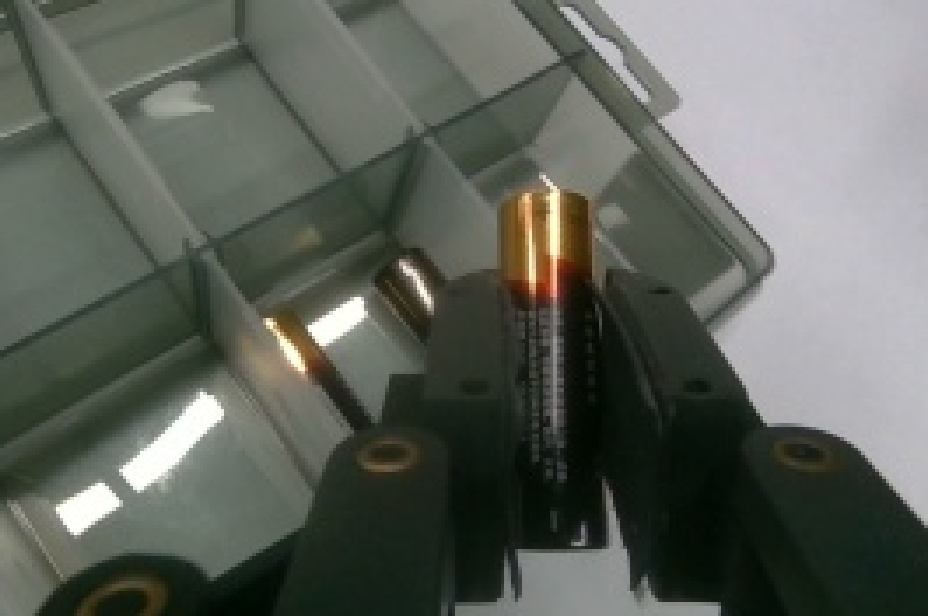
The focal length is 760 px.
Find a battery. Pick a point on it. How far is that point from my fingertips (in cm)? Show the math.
Where the fingertips would meet: pixel (545, 337), depth ≈ 11.4 cm
Battery: pixel (544, 215), depth ≈ 9.6 cm
Forward = object depth − fingertip depth = 9.6 − 11.4 = -1.8 cm
Right of the fingertips ≈ -0.2 cm
Down from the fingertips ≈ -1.7 cm
Total distance = √(forward² + right² + down²) = √((-1.8)² + (-0.2)² + (-1.7)²) = 2.5 cm
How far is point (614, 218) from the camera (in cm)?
19.4
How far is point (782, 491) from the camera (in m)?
0.064
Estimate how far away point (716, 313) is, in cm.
15.7
